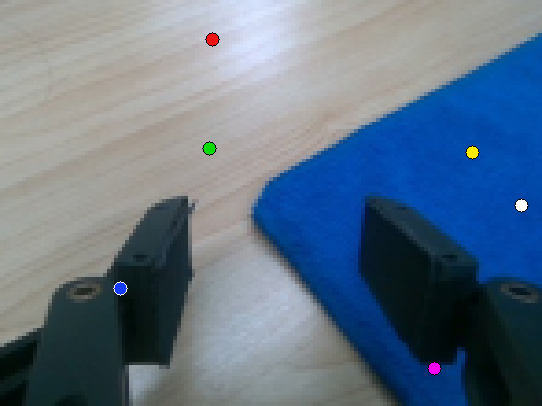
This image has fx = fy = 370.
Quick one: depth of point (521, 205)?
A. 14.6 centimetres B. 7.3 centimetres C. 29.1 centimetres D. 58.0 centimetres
A
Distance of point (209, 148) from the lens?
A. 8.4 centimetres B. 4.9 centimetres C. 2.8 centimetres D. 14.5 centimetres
D
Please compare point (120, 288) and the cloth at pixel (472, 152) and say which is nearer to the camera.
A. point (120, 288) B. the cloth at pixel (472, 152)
A
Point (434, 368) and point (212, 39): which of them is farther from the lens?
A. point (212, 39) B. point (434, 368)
A
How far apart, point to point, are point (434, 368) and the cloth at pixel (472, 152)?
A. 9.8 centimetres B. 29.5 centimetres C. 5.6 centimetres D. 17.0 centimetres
A
